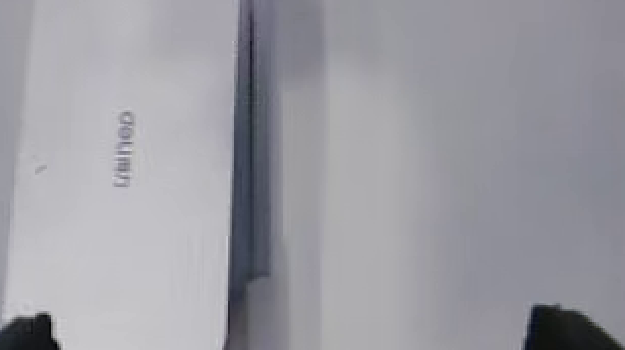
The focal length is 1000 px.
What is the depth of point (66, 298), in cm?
28.3
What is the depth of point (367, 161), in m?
0.329
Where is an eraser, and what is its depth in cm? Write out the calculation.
Position in the image: (129, 167)
Edge pixels: (15, 180), (233, 189)
Apparent size = √((233 − 15)² + (189 − 180)²) = 218 px
Real size ≈ 6.4 cm
Depth = focal length × real size / apparent size = 1000 × 6.4 / 218 = 29.4 cm
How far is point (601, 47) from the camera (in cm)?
34.4
